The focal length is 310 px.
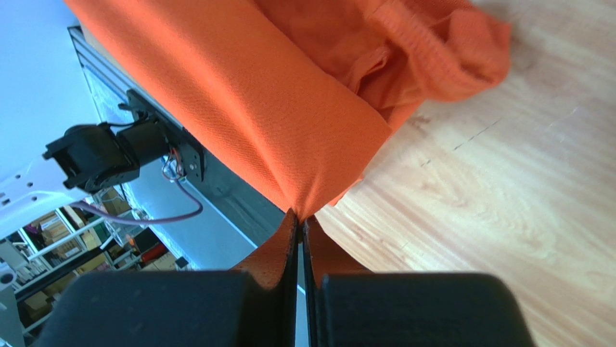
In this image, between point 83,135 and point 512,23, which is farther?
point 83,135

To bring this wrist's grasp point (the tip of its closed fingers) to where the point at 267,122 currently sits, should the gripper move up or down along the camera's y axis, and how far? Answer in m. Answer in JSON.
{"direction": "up", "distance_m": 0.038}

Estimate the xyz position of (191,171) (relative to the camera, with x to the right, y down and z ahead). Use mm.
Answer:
(-184, -2, 506)

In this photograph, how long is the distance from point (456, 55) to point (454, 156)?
8.2 cm

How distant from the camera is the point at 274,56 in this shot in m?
0.144

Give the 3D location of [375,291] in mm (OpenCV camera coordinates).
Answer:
(7, 12, 32)

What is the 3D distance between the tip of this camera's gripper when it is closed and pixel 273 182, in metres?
0.026

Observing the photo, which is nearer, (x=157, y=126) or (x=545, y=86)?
(x=545, y=86)

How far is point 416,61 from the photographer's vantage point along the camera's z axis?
157mm

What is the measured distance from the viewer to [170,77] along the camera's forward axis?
13.8 centimetres

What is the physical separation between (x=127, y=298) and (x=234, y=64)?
0.121 m

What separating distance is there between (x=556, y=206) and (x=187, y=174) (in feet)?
1.606

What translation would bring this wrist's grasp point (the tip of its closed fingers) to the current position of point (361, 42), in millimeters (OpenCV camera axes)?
(36, -96, 39)

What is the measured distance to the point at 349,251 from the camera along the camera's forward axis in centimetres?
34.3

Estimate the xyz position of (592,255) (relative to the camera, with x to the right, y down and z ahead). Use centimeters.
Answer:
(17.1, 4.9, 18.2)

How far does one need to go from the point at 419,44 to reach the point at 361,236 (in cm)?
20.8

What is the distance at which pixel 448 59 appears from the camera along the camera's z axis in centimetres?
14.8

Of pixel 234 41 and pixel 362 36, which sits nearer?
pixel 234 41

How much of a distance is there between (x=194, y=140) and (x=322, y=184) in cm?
38.2

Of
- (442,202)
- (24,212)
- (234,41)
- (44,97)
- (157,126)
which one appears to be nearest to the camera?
(234,41)

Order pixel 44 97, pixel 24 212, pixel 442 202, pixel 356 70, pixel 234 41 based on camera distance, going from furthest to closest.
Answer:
pixel 44 97 → pixel 24 212 → pixel 442 202 → pixel 356 70 → pixel 234 41

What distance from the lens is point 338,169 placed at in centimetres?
12.8

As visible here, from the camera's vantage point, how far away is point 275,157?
125mm

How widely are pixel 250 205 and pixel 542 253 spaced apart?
1.093ft

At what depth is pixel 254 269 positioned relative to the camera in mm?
75

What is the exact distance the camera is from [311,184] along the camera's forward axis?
0.405 feet

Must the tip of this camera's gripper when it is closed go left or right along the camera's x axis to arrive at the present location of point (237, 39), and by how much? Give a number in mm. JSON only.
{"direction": "left", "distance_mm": 30}
